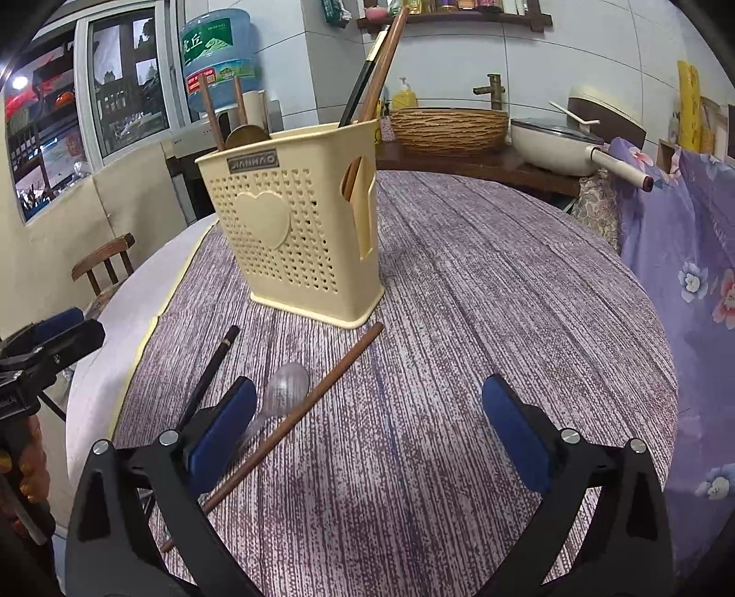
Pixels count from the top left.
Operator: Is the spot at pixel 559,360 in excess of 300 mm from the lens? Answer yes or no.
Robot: No.
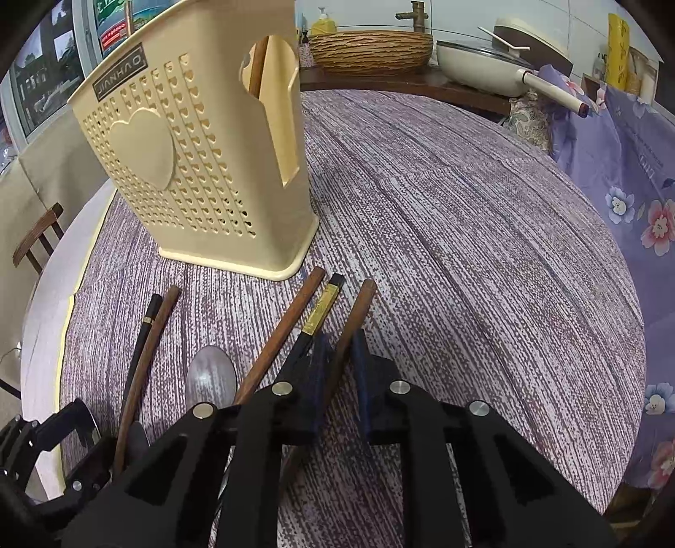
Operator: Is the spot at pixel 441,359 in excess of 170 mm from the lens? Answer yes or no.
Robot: No.
